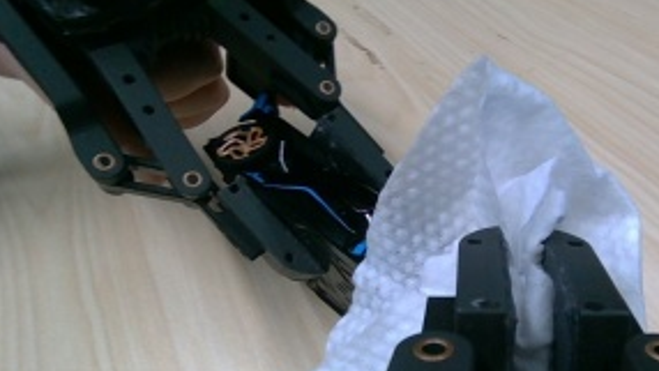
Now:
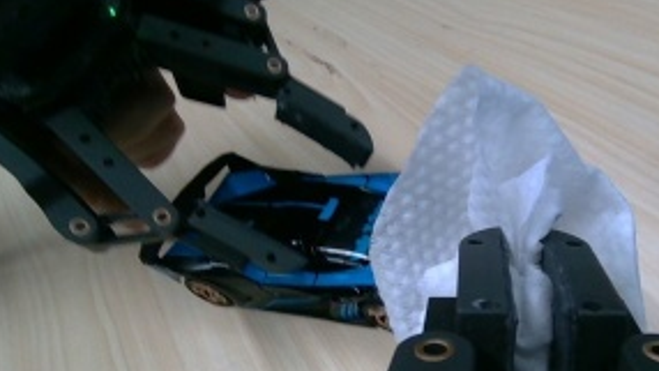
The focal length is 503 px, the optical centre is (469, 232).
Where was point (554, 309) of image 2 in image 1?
on the gripper
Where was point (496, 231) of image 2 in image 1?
moved
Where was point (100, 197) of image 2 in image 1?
moved
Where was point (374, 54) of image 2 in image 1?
[422, 51]
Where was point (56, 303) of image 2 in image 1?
[31, 275]
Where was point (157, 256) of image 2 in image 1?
moved
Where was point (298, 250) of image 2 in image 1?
moved
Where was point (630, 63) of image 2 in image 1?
out of view
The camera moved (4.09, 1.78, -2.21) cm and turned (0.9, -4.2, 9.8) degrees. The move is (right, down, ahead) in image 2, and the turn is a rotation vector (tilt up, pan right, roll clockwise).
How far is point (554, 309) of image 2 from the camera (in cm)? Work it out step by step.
In image 1: it moves with the camera, so can't triangulate
Depth by eye: about 8.9 cm
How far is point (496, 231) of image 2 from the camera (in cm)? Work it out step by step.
In image 1: it moved, so can't triangulate
Depth by eye: about 10.5 cm
